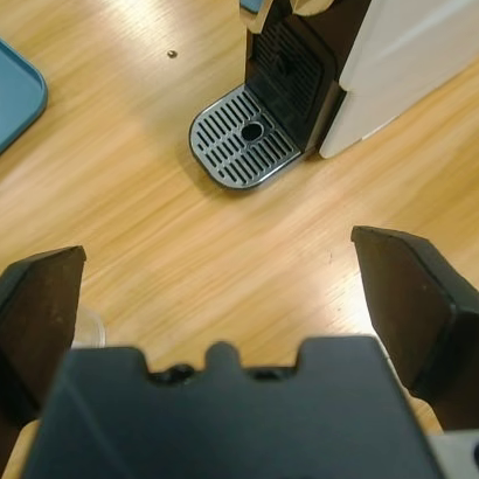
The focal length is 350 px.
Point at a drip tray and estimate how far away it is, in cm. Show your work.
Position in the image: (240, 144)
Opposite edges: (210, 107), (267, 178)
Size in pixels = √((267 − 210)² + (178 − 107)²) = 91 px
Physical size ≈ 8.1 cm
Depth = focal length × physical size / size in pixels = 350 × 8.1 / 91 = 31.2 cm
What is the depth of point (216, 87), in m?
0.33
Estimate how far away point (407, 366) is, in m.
0.09
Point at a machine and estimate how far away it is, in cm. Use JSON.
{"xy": [348, 44], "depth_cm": 18.3}
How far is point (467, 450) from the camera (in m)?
0.05
